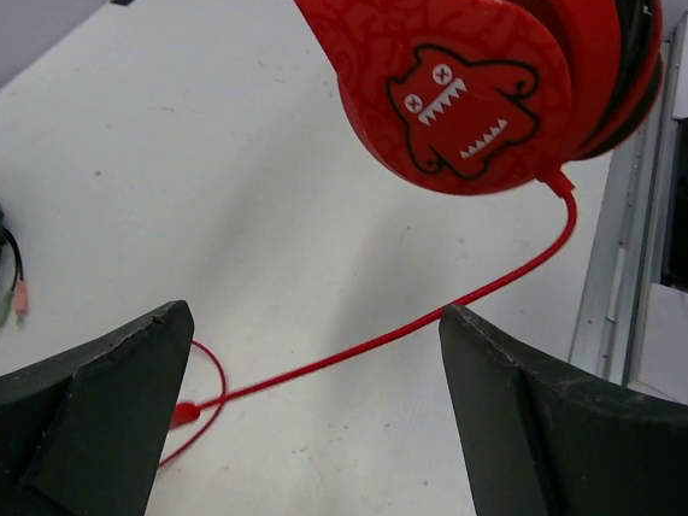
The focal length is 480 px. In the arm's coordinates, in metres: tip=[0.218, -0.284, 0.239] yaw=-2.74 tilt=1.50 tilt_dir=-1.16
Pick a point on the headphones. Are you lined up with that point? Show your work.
Headphones: at (486, 76)
Where the gripper would land if lowered vertically: (352, 468)
Gap right in the image ≈ 0.054 m
Gap up in the image ≈ 0.048 m
Image right, in the arm's axes = (cos(yaw), sin(yaw)) = (cos(-2.74), sin(-2.74)) = (-0.920, -0.391)
Image up, in the arm's axes = (-sin(yaw), cos(yaw)) = (0.391, -0.920)
Move = gap right * image right + gap up * image up = 0.054 * (-0.920, -0.391) + 0.048 * (0.391, -0.920) = (-0.031, -0.065) m
Goal = tip + move = (0.218, -0.284) + (-0.031, -0.065) = (0.187, -0.349) m
Length of the move = sqrt((-0.031)^2 + (-0.065)^2) = 0.072 m
Lined up (within 0.02 m)? 0.072 >= 0.02, so no
